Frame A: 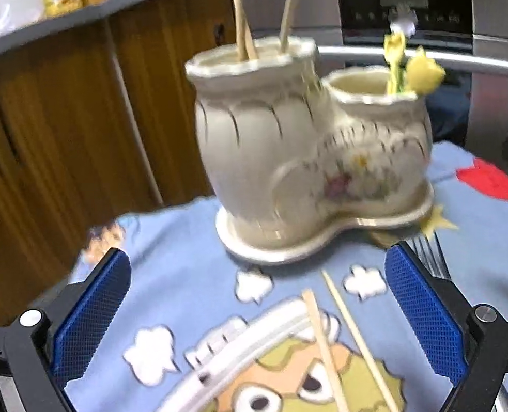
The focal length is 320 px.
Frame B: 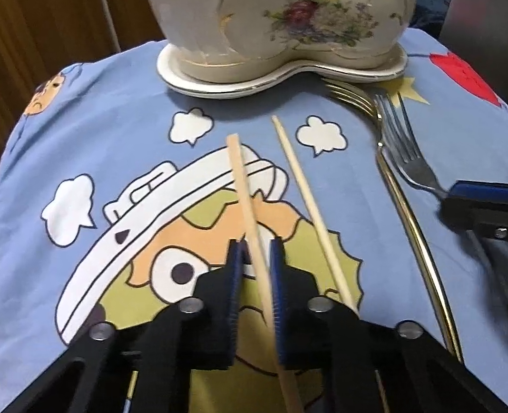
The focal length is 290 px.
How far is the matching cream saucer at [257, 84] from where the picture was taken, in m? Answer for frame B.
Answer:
roughly 0.160 m
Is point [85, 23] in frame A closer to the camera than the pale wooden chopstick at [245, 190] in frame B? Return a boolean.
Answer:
false
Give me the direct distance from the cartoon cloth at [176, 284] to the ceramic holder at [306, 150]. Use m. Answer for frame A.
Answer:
roughly 0.143 m
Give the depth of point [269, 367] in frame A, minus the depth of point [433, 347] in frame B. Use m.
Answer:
0.116 m
